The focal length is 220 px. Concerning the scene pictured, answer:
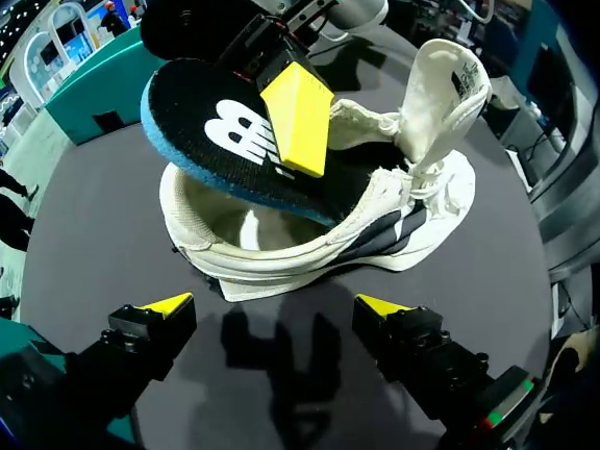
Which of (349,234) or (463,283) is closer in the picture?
(349,234)

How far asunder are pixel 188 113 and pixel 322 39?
1.916 ft

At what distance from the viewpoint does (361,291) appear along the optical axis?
0.184 m

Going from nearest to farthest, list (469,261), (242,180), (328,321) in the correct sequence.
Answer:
(242,180) → (328,321) → (469,261)

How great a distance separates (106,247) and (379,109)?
0.419m

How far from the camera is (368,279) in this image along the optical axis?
18.8 cm

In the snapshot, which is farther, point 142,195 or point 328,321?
point 142,195

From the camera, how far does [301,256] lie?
0.362 feet

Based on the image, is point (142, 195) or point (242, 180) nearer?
point (242, 180)

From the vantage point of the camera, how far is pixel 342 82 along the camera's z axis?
1.036 feet

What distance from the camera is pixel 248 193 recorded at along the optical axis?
65 mm

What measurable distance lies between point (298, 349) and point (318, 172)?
0.148 metres

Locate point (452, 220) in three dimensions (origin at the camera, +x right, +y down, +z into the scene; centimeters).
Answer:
(13.9, -0.3, 16.5)

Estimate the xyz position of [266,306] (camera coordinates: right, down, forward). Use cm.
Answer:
(-2.8, 6.9, 17.7)

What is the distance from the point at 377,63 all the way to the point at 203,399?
61.7 centimetres

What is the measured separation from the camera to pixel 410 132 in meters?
0.121

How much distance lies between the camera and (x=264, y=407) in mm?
138

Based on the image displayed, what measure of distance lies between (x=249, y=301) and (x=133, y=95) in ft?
1.150

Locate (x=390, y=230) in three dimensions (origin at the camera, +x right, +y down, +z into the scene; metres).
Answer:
(0.059, 0.004, 0.135)

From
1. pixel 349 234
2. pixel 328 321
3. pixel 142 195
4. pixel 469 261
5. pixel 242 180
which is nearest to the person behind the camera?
pixel 242 180

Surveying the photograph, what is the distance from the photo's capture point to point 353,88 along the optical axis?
309 millimetres

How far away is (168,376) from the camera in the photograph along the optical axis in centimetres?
14.1

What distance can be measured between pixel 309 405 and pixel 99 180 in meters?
0.396
